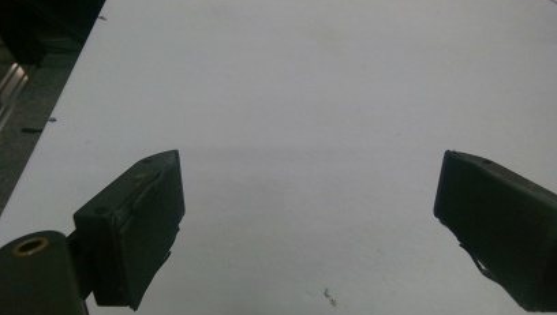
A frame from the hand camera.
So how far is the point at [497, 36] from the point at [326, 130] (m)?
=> 0.292 meters
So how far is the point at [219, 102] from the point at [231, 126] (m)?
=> 0.025 meters
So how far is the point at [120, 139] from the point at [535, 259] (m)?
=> 0.195 meters
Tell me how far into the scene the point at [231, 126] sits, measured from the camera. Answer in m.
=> 0.199 meters
